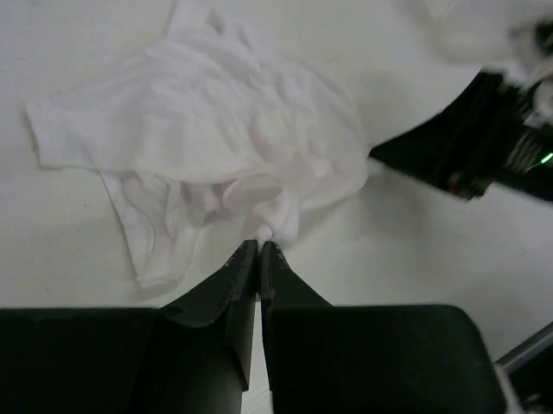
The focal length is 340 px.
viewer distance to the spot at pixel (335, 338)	3.2 cm.
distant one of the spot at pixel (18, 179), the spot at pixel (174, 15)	The spot at pixel (174, 15).
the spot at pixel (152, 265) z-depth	27.2 cm.
